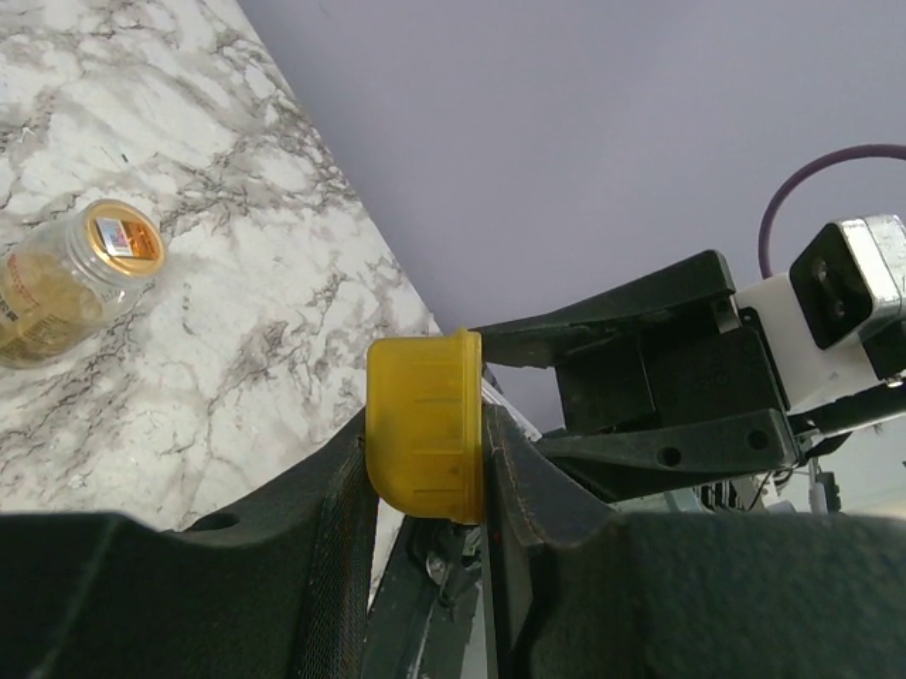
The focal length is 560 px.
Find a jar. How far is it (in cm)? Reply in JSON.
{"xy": [79, 272], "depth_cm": 23.7}
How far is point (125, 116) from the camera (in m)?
0.413
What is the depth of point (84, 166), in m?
0.361
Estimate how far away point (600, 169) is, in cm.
70.2
